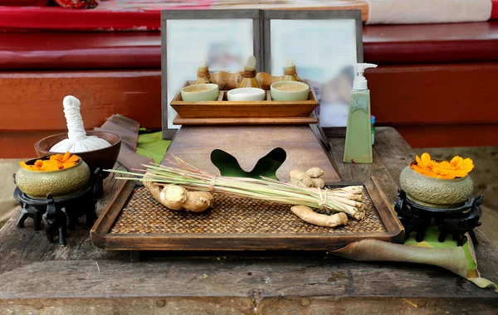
please estimate depth for the lotion pump bottle at (359, 120)
[m]
Answer: Depth: 1.452 metres.
how far is the green stone bowl at (52, 181) from the lemongrass bundle at (255, 188) in real life
[m]
Answer: Somewhere around 0.308 metres.
What's the distance from my viewpoint to the wooden bowl at (90, 156) (m)?
Answer: I'd say 1.269 metres.
depth check: the lemongrass bundle at (255, 188) vs pixel (34, 40), which is farther
Answer: I think pixel (34, 40).
Say the depth of the wooden tray at (232, 225). [m]
Answer: That's 1.101 metres.
Is it the case that pixel (281, 130) lies farther from the camera than the green stone bowl at (52, 181)? (yes/no)
Answer: Yes.
